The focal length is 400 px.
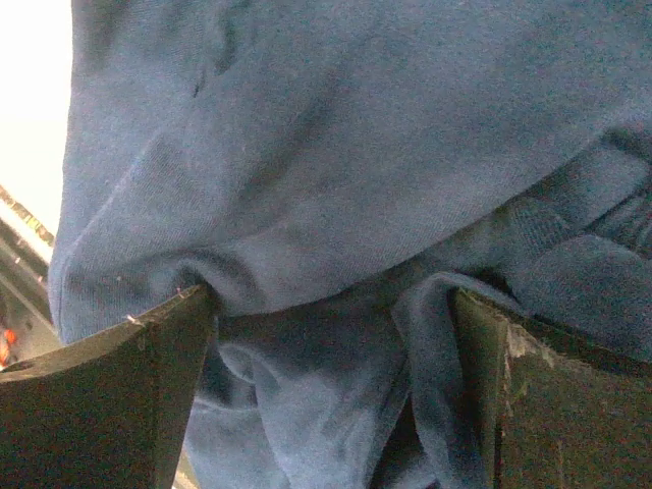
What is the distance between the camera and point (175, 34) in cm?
13.0

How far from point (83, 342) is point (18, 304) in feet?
0.751

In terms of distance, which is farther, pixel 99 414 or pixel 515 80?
pixel 515 80

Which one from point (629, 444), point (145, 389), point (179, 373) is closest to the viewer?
point (629, 444)

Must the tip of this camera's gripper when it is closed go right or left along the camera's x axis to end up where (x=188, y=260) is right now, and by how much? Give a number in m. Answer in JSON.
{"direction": "left", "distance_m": 0.048}

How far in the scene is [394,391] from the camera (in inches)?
5.10

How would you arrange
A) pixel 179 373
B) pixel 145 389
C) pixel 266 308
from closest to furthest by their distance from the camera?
pixel 145 389 < pixel 179 373 < pixel 266 308

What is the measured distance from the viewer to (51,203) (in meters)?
0.234

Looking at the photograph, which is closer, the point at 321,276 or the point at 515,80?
the point at 515,80

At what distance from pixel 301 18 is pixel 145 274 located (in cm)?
9.8

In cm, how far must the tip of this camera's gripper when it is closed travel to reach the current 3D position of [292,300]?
1.9

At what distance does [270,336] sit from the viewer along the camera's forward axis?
0.144m

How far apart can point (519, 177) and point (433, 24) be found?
1.88 inches

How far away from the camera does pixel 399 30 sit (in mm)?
110

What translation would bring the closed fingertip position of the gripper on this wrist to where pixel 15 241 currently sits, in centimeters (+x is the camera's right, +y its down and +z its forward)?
(-20.0, -2.1, 10.1)

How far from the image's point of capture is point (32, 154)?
0.746 ft

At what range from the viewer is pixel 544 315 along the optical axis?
0.353 feet

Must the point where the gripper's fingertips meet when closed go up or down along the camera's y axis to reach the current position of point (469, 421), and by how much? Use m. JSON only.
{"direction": "down", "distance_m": 0.036}

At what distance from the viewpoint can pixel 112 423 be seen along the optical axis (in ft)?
0.268

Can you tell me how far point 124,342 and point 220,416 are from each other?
0.089 meters

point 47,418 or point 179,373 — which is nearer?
point 47,418

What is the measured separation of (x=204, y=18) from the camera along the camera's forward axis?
4.96 inches

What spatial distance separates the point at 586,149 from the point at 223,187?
4.13 inches

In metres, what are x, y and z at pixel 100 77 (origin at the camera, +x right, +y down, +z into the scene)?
(-0.083, -0.061, 0.140)

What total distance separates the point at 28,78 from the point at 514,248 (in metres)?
0.253

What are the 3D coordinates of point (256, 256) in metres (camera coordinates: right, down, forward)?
(-0.025, 0.002, 0.132)

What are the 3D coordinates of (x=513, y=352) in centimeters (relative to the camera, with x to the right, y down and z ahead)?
(4.4, 2.5, 9.6)
